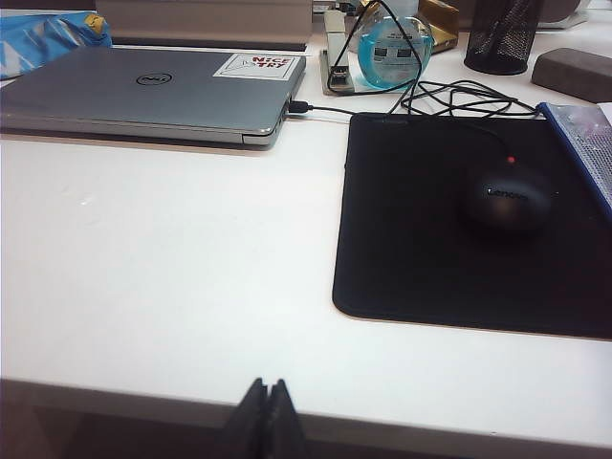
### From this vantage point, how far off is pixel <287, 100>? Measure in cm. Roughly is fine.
47 centimetres.

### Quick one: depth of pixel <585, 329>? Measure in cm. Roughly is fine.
24 centimetres.

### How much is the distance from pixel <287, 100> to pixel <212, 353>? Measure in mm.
310 millimetres.

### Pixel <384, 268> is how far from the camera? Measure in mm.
283 millimetres.

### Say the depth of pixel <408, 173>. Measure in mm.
375 millimetres.

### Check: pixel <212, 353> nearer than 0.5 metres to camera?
Yes.

